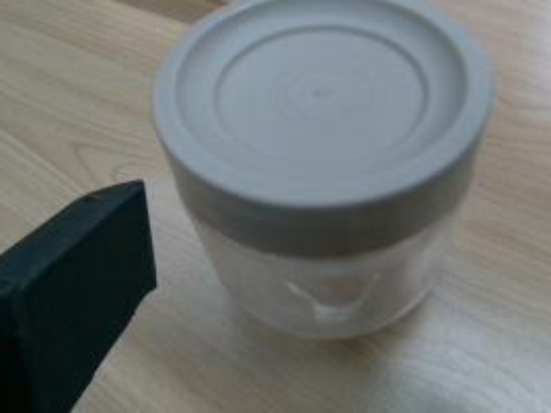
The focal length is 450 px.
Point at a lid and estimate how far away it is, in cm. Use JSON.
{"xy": [321, 85], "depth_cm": 11.1}
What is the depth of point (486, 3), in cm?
27.7
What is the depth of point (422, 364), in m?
0.145
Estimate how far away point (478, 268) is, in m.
0.166
